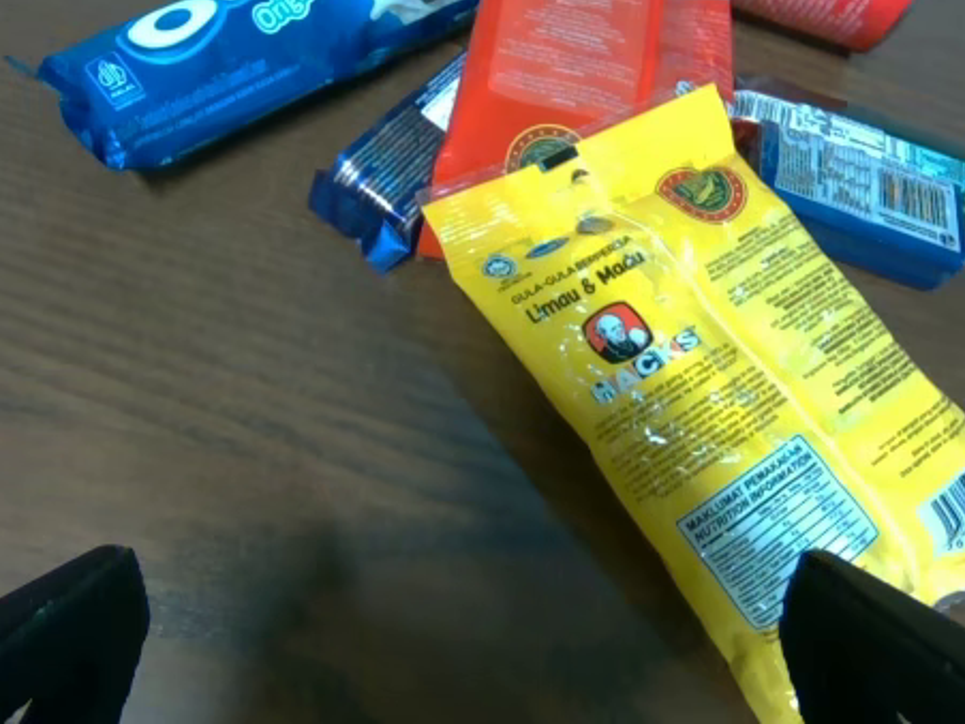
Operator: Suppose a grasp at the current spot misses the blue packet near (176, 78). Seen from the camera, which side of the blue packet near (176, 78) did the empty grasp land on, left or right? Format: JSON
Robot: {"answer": "right"}
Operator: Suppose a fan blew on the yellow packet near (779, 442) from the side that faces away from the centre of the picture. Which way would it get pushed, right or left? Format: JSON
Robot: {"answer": "left"}
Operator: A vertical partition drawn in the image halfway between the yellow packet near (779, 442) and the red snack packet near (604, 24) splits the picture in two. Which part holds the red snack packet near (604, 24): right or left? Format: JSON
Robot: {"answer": "left"}
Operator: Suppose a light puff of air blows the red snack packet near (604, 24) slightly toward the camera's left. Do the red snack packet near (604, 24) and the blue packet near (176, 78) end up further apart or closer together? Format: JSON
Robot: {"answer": "closer together"}
